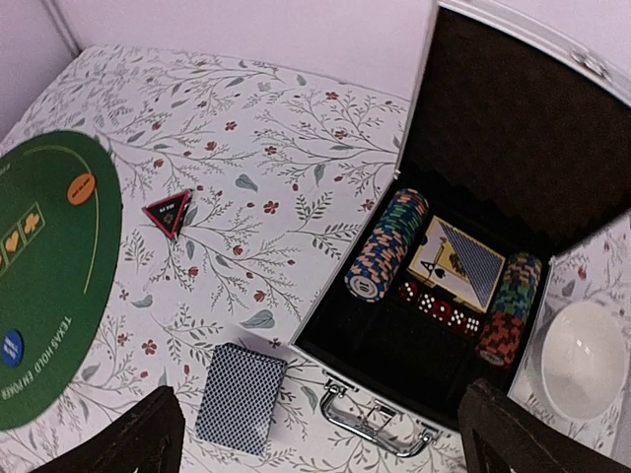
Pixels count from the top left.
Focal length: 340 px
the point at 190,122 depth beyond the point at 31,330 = 5.0 inches
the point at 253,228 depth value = 14.1 inches
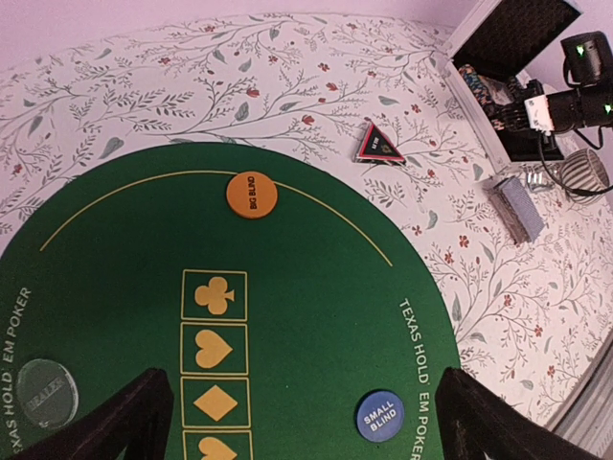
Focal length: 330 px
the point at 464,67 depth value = 17.8 inches
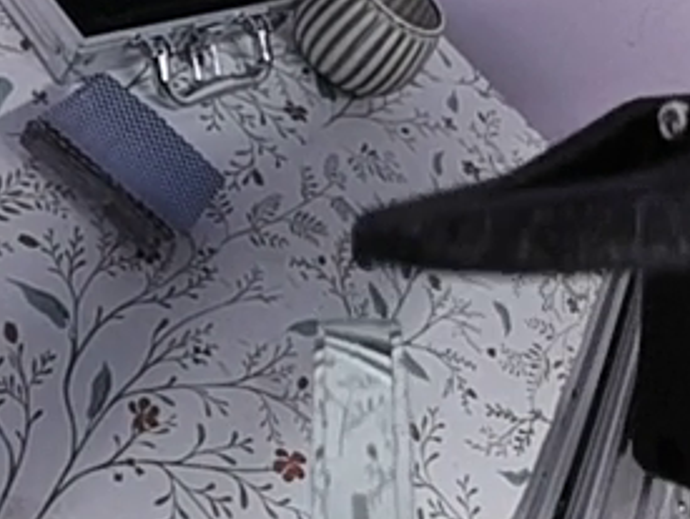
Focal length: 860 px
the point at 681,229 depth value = 3.5 inches
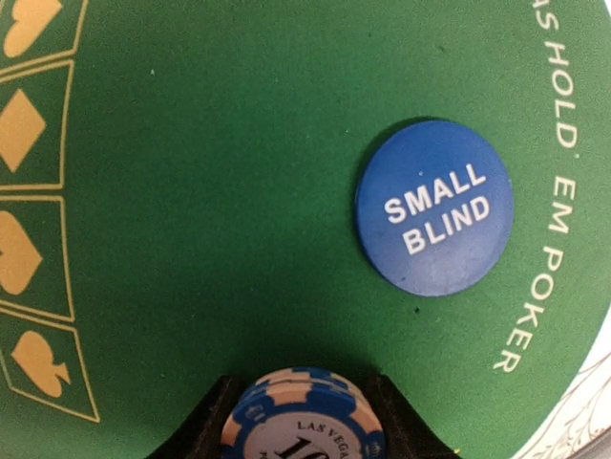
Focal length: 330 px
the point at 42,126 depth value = 3.2 inches
